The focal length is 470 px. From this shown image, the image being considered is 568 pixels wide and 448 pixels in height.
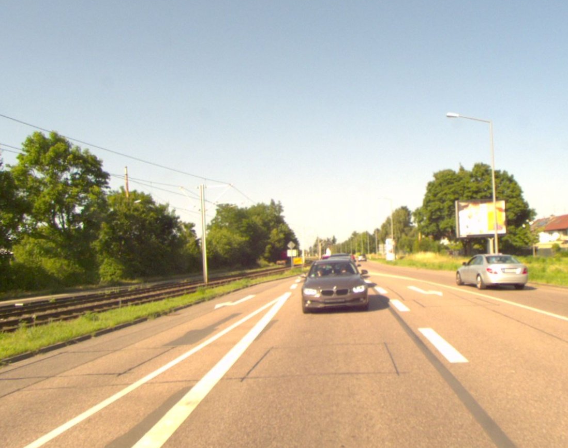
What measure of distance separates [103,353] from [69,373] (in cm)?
184

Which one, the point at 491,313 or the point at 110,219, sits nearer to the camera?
the point at 491,313

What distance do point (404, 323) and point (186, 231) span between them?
5316cm

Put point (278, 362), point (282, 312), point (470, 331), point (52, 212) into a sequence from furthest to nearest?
point (52, 212)
point (282, 312)
point (470, 331)
point (278, 362)

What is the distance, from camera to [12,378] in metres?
8.00

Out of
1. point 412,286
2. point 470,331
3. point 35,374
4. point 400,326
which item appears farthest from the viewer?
point 412,286

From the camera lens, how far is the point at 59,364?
893 cm

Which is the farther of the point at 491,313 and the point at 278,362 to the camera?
the point at 491,313

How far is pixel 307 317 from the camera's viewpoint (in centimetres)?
1238

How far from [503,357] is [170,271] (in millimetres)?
49951

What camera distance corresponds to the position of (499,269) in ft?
52.4

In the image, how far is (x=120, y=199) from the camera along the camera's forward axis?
46786 mm

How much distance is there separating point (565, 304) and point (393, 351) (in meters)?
8.30

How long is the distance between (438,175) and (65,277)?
5885 centimetres

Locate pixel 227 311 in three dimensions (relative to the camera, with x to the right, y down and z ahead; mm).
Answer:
(-1801, 2998, 16005)

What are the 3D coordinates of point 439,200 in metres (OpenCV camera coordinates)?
(24.02, -3.45, 70.02)

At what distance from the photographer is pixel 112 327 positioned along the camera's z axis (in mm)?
12602

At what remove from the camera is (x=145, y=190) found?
1960 inches

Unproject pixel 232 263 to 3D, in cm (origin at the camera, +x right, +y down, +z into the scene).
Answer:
(-780, 649, 7621)

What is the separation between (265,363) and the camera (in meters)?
7.36

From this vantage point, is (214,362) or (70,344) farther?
(70,344)

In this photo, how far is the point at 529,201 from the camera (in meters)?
66.9

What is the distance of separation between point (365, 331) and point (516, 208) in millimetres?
64723
